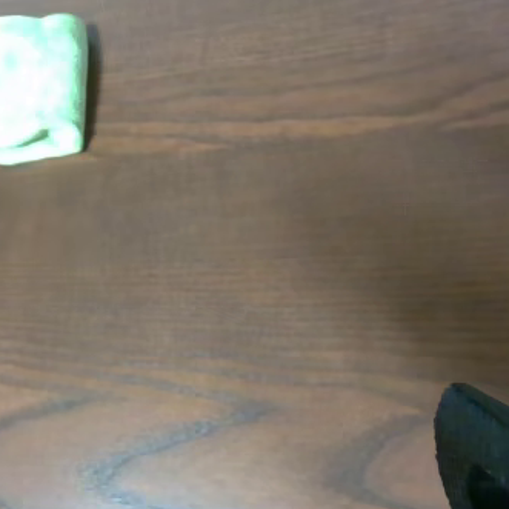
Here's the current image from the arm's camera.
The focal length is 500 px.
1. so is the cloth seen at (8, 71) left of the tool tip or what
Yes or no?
yes
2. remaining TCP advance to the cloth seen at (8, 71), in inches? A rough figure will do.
roughly 14 inches
